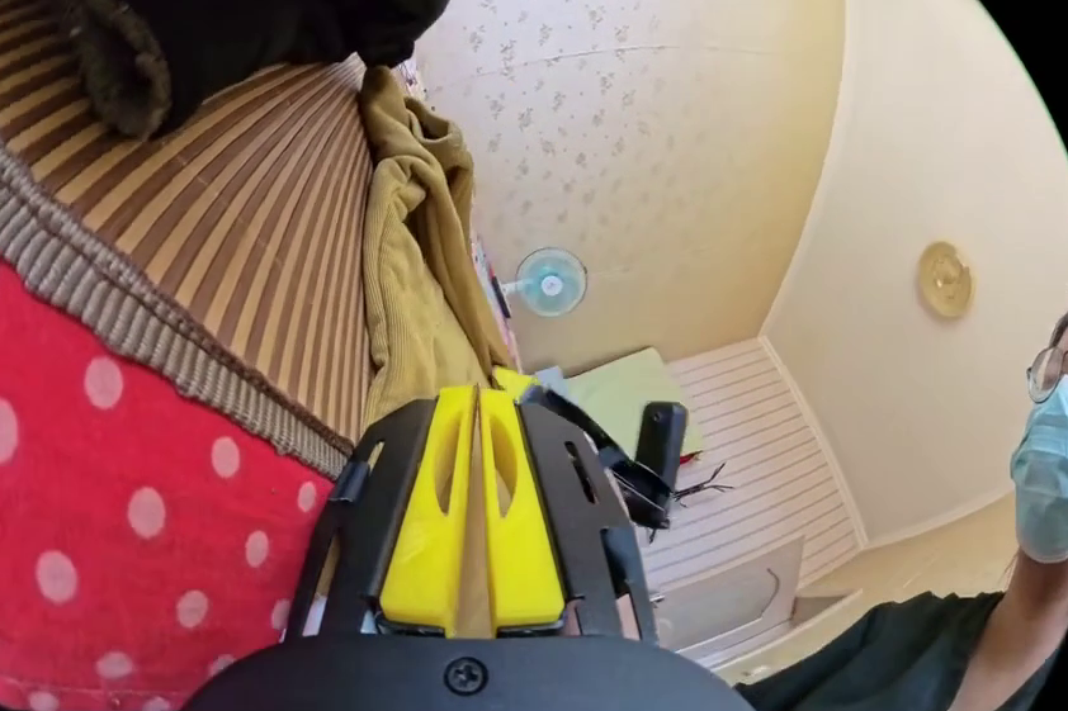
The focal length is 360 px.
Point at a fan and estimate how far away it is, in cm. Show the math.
Location: (551, 281)
Endpoints: (528, 308), (573, 255)
Size in the image = √((573 − 528)² + (308 − 255)²) = 70 px
Actual size ≈ 38.8 cm
Distance from the camera = focal length × actual size / size in the image = 360 × 38.8 / 70 = 199.5 cm
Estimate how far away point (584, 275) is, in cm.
185.4
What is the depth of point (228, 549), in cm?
6.7
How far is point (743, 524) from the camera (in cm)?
229.6
